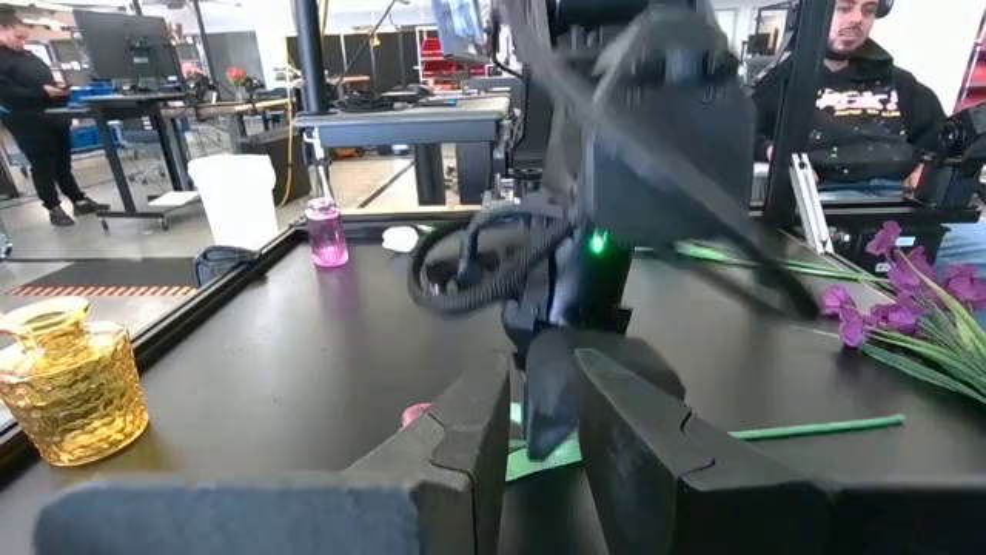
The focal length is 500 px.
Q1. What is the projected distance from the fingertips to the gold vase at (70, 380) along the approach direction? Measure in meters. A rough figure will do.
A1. Something like 0.17 m.

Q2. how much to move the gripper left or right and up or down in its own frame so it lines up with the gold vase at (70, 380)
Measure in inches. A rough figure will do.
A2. Move 11 in left and 4 in down.

